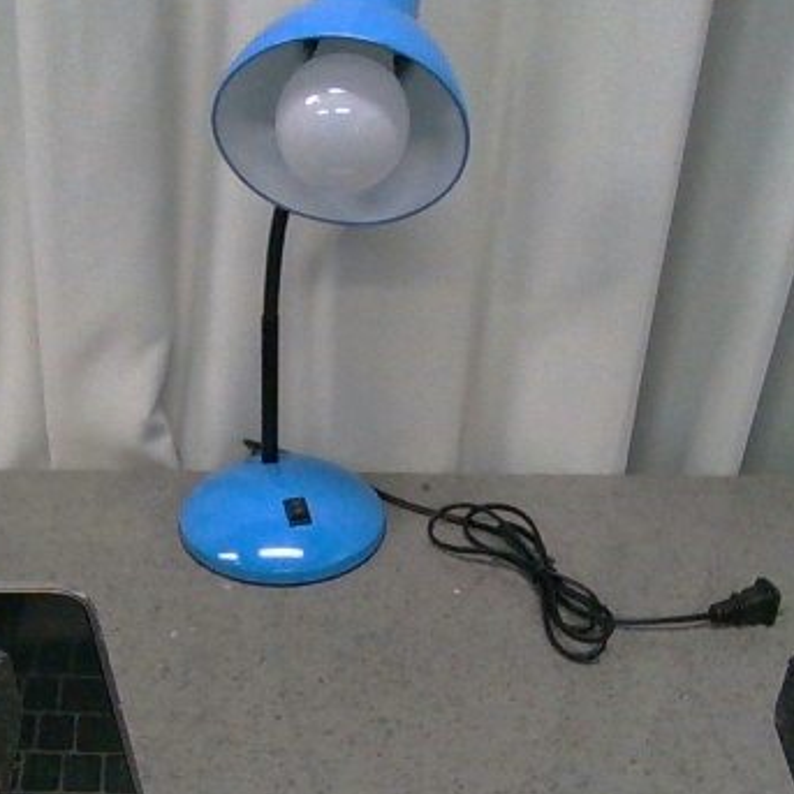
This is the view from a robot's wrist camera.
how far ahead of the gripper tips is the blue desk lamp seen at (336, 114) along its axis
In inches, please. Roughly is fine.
Around 13 inches
